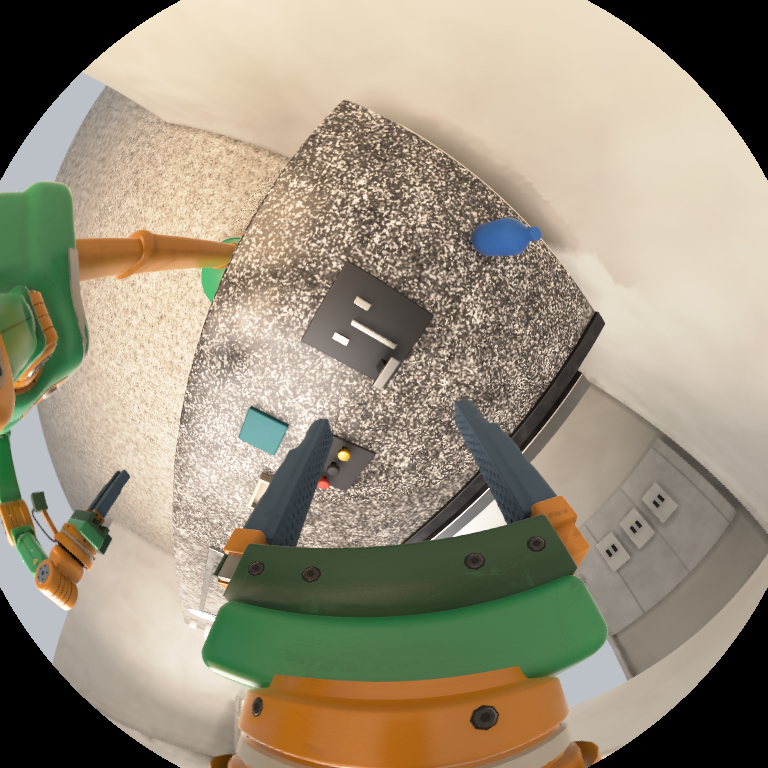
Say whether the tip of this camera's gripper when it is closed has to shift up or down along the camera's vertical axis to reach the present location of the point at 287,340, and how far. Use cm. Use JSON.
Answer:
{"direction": "up", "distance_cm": 10.1}

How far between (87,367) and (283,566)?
8.592 ft

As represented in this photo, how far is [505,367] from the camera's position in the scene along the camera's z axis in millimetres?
517

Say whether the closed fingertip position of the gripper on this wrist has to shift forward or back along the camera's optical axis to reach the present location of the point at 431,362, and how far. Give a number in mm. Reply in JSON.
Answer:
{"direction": "forward", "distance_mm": 325}

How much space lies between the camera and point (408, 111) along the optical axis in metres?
0.339

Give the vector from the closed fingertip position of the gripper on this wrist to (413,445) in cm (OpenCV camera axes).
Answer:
(6.0, 11.2, 40.2)

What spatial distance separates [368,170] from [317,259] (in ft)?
0.590

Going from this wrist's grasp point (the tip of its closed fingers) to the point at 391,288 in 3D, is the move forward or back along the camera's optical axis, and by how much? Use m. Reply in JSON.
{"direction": "forward", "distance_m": 0.252}

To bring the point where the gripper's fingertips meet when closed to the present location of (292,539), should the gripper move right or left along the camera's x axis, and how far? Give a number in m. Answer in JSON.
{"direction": "left", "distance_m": 0.040}

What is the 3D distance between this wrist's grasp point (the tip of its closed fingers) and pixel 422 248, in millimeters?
352

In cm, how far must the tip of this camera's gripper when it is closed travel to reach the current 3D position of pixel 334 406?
35.3

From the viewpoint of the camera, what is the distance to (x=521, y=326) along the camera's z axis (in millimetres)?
482

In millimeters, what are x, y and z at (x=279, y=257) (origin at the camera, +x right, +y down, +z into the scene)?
(-174, -211, 378)

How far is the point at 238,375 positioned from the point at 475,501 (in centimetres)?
66.9

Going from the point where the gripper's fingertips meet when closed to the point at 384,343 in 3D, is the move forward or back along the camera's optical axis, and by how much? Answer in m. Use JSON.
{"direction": "forward", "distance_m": 0.281}

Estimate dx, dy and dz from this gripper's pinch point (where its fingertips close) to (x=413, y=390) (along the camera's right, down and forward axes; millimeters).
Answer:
(52, -12, 345)

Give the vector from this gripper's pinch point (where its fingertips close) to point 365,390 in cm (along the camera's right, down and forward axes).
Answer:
(-4.1, -1.2, 33.2)

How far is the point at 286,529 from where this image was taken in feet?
0.269

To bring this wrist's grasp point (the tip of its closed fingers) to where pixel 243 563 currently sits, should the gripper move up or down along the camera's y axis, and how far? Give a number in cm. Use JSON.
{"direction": "down", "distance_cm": 2.2}

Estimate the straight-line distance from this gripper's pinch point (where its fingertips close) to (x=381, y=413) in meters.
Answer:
0.359
